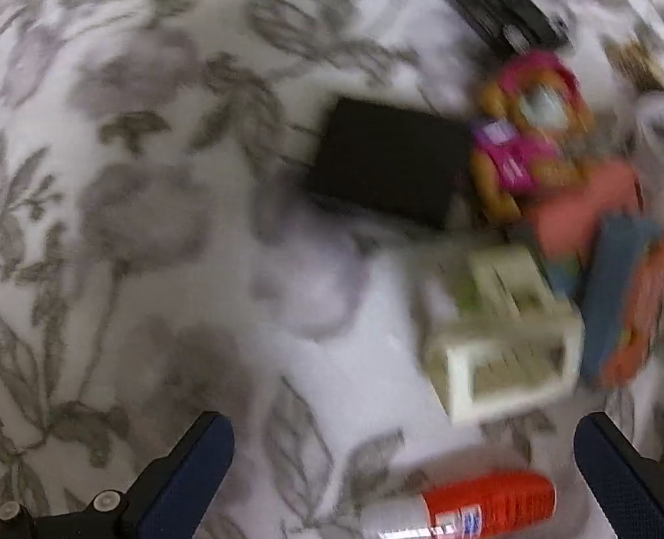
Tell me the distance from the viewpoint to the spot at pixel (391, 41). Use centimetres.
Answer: 16.8 centimetres from the camera.
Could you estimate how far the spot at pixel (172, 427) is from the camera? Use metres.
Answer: The camera is 0.138 metres from the spot at pixel (172, 427).
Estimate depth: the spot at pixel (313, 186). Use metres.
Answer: Roughly 0.131 metres from the viewpoint.
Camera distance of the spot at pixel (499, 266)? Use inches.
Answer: Around 5.0 inches.
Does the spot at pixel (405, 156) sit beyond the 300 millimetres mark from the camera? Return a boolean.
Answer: False
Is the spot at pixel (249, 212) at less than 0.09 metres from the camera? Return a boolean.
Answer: False
